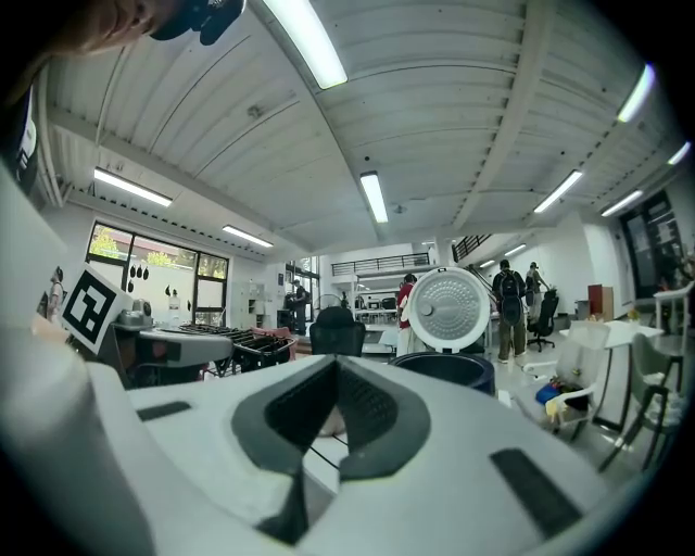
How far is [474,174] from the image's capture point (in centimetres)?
177.3

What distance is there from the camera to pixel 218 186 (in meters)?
1.885

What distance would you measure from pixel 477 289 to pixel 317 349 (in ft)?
4.322

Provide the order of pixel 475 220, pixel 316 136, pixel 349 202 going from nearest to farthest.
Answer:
pixel 316 136
pixel 349 202
pixel 475 220

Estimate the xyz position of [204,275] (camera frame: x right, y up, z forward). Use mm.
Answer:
(-3452, 70, 3552)

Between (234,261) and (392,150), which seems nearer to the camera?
(392,150)

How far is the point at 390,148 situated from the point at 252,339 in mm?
2480

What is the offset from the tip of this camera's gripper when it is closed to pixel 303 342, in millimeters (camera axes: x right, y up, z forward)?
(-878, -1590, 3850)

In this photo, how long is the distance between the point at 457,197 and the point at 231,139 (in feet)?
11.197

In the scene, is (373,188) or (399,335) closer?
(373,188)

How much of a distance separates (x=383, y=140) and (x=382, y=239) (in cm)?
260.7

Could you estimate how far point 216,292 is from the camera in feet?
12.570

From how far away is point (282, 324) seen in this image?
510.6cm

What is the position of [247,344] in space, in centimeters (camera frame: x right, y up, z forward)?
(-72.6, -53.2, 115.5)

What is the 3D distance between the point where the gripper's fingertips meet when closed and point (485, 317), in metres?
0.515

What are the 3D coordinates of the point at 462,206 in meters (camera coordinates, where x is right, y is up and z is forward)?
(2.419, 1.393, 2.615)

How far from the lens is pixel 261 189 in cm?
212.6

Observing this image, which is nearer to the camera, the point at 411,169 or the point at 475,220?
the point at 411,169

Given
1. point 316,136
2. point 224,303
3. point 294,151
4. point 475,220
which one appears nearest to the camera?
point 316,136

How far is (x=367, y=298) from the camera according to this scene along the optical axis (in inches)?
146.94

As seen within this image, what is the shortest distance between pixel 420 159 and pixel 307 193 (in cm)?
166.1

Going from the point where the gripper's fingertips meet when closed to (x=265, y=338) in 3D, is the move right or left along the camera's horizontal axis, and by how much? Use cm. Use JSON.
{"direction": "left", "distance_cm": 61.1}

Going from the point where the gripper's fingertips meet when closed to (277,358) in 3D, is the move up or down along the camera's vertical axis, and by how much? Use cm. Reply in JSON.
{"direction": "down", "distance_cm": 55.6}

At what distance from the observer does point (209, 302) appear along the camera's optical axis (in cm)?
361.5

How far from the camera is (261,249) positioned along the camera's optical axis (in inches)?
178.90

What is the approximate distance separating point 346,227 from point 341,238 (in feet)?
1.921

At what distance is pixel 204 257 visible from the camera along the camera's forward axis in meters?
3.562
